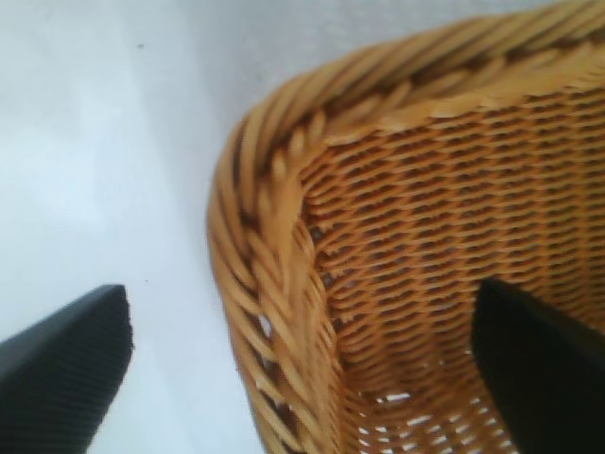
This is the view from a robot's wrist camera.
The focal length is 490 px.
1. So how far away from us is the spot at pixel <63, 317> in this picture? Answer in inches. Number only.
3.9
2. Need the closer of the spot at pixel <517, 274> and the spot at pixel <276, 78> to the camera.
spot at pixel <276, 78>
3. What's the z-distance of the spot at pixel <23, 138> from the camera? Answer in inches. Number only.
7.1
4. Compared with the spot at pixel <5, 379>, is the spot at pixel <412, 318> farther from the camera? Yes or no?
Yes.
5. Depth to the spot at pixel <8, 388>, please. Answer in inches. Number only.
3.0
6. How much distance lies between the spot at pixel <276, 78> and the spot at pixel <63, 317>, point to point? Answer in inches. Number only.
5.1
7. What's the spatial distance between the spot at pixel <5, 379> and the spot at pixel <412, 318>? Answer in inches. Number only.
6.8
